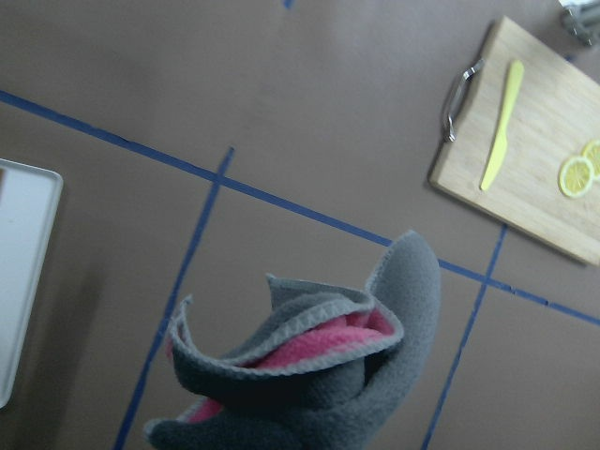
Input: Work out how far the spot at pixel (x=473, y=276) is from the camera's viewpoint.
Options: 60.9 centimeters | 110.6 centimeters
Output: 60.9 centimeters
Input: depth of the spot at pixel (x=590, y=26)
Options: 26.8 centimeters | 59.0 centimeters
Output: 59.0 centimeters
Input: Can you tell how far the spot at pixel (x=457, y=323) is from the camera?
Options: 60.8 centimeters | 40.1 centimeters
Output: 60.8 centimeters
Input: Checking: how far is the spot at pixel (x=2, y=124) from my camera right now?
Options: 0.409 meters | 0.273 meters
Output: 0.409 meters
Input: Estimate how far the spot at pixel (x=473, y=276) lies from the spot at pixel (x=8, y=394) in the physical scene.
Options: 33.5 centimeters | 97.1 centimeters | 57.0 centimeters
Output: 57.0 centimeters
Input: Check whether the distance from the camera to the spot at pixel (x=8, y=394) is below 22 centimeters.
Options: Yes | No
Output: No
